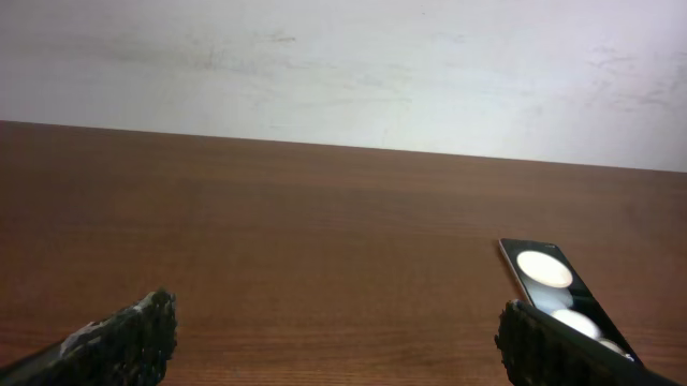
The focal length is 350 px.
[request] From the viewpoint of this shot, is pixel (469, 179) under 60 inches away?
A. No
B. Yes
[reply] B.
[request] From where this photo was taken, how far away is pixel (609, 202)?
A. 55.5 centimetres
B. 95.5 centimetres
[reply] A.
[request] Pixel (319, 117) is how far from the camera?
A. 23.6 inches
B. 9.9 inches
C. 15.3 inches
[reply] A.
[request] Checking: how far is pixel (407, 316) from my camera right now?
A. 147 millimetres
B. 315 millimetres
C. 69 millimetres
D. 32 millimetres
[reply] B.
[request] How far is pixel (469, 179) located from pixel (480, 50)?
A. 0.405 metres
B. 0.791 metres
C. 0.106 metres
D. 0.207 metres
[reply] D.
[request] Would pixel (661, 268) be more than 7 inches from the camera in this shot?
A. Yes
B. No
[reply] A.
